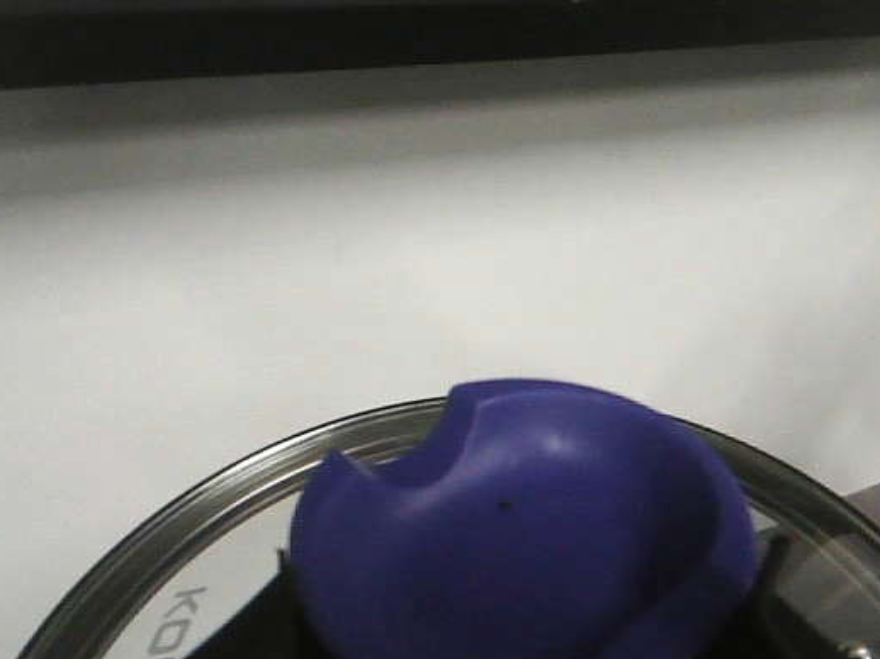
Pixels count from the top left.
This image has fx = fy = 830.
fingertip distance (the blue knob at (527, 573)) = 1.0 cm
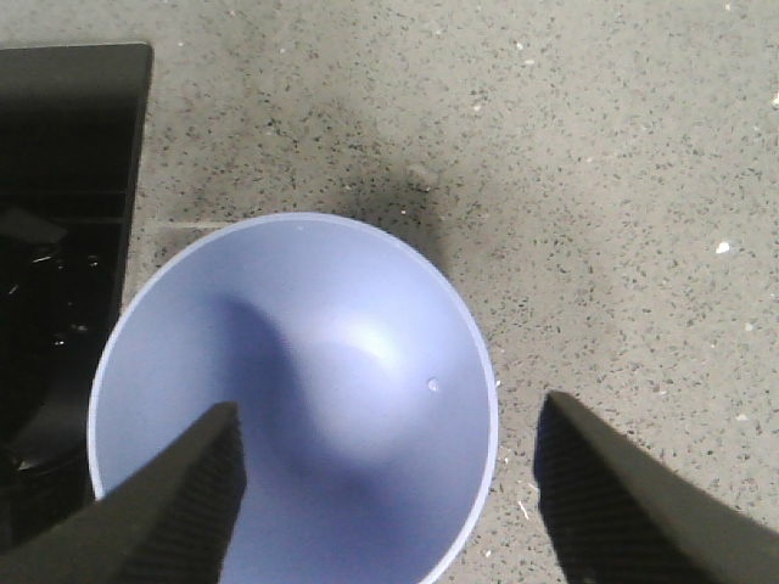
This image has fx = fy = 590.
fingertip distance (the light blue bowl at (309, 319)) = 16.7 cm
